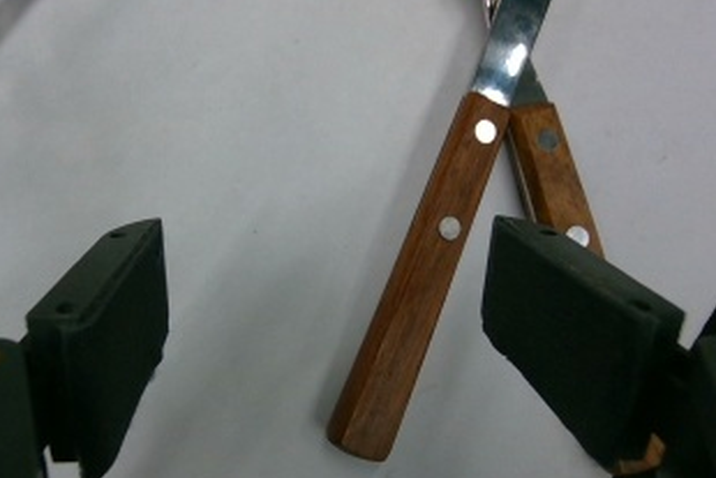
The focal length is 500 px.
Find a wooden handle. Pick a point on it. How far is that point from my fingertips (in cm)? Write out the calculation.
Where the fingertips would meet: pixel (328, 248), depth ≈ 11.4 cm
Wooden handle: pixel (363, 428), depth ≈ 12.6 cm
Ahead = object depth - fingertip depth = 12.6 - 11.4 = 1.2 cm
Right of the fingertips ≈ 1.0 cm
Down from the fingertips ≈ 4.6 cm
Total distance = √(ahead² + right² + down²) = √(1.2² + 1.0² + 4.6²) = 4.9 cm
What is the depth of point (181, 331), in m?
0.135
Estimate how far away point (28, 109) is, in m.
0.141
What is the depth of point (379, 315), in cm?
13.1
